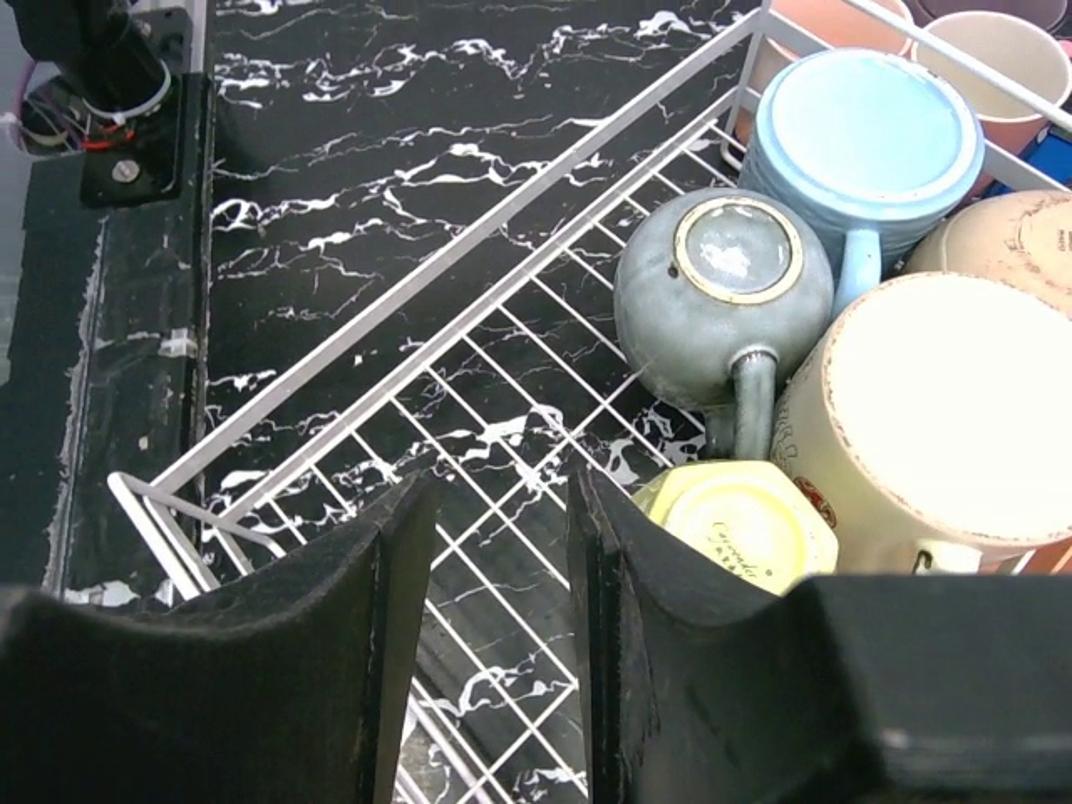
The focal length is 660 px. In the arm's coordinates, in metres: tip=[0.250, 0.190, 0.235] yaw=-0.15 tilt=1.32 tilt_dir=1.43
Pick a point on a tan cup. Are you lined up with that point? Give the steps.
Tan cup: at (865, 32)
Going straight down, the gripper lands at: (532, 615)
Offset right in the image: about 0.214 m
Offset up in the image: about 0.333 m
Image right, in the arm's axes = (cos(yaw), sin(yaw)) = (cos(-0.15), sin(-0.15)) = (0.989, -0.149)
Image up, in the arm's axes = (-sin(yaw), cos(yaw)) = (0.149, 0.989)
Move = offset right * image right + offset up * image up = 0.214 * (0.989, -0.149) + 0.333 * (0.149, 0.989) = (0.261, 0.297) m
New position = tip + move = (0.250, 0.190) + (0.261, 0.297) = (0.511, 0.487) m
Distance to move = sqrt(0.261^2 + 0.297^2) = 0.395 m
Lined up (within 0.02 m)? 0.395 >= 0.02, so no
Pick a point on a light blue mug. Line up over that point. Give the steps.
Light blue mug: at (868, 146)
Going straight down, the gripper lands at: (532, 615)
Offset right in the image: about 0.158 m
Offset up in the image: about 0.181 m
Image right, in the arm's axes = (cos(yaw), sin(yaw)) = (cos(-0.15), sin(-0.15)) = (0.989, -0.149)
Image up, in the arm's axes = (-sin(yaw), cos(yaw)) = (0.149, 0.989)
Move = offset right * image right + offset up * image up = 0.158 * (0.989, -0.149) + 0.181 * (0.149, 0.989) = (0.183, 0.155) m
New position = tip + move = (0.250, 0.190) + (0.183, 0.155) = (0.433, 0.345) m
Distance to move = sqrt(0.183^2 + 0.155^2) = 0.240 m
Already lined up (within 0.02 m)? 0.240 >= 0.02, so no
